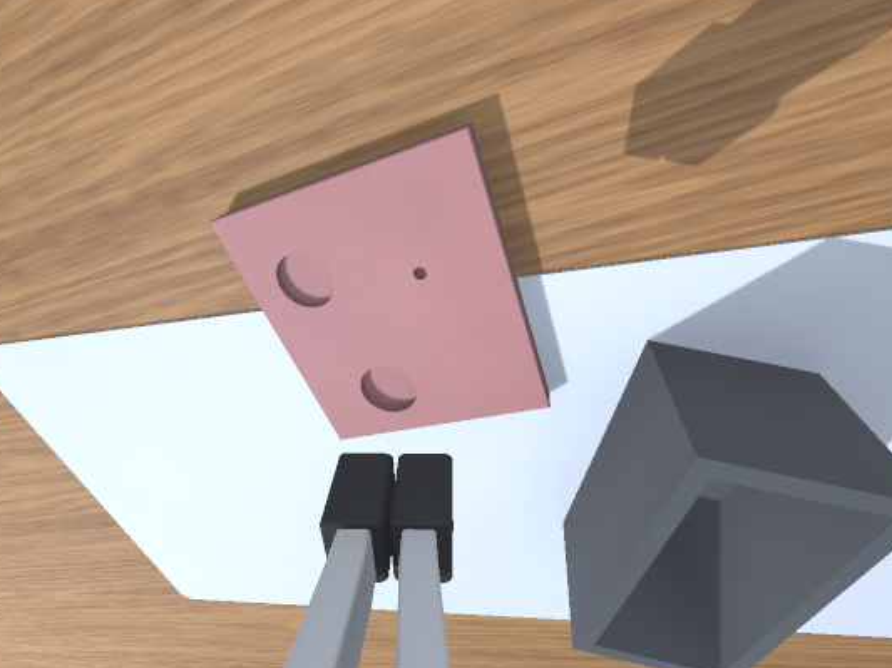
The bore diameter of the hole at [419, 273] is 4 millimetres.
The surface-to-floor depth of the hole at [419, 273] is 3 millimetres.
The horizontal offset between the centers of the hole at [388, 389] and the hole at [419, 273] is 49 millimetres.
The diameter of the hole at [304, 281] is 19 millimetres.
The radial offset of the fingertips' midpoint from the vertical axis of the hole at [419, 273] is 18 millimetres.
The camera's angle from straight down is 33 degrees.
